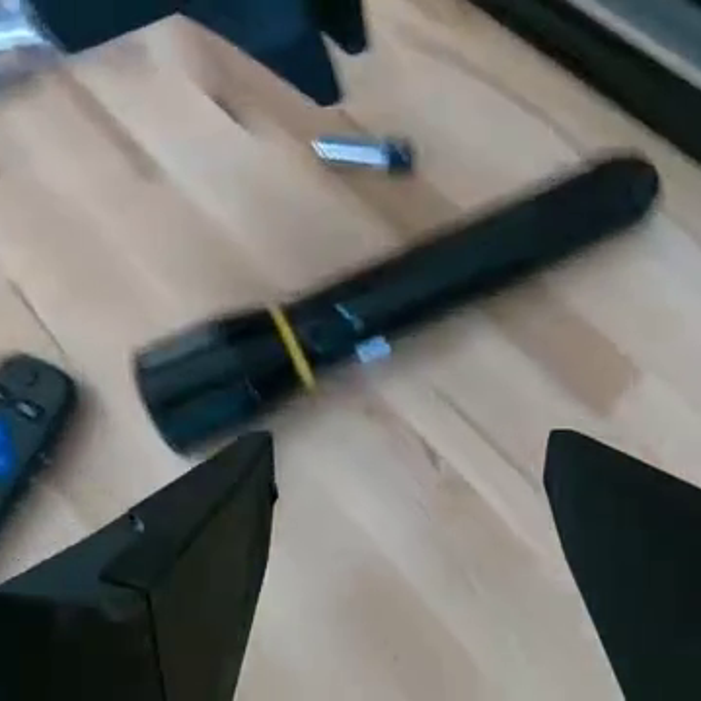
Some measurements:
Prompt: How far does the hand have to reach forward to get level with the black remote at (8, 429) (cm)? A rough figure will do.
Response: approx. 14 cm

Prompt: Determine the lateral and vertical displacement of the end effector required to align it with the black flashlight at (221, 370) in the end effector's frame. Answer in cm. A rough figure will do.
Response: left 6 cm / down 3 cm

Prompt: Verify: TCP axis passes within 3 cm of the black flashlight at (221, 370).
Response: no

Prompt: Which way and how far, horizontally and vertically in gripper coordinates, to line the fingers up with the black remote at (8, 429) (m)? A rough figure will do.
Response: left 0.16 m / down 0.07 m

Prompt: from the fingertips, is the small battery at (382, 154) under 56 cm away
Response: yes

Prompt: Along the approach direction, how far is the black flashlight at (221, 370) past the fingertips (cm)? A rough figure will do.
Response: approx. 12 cm

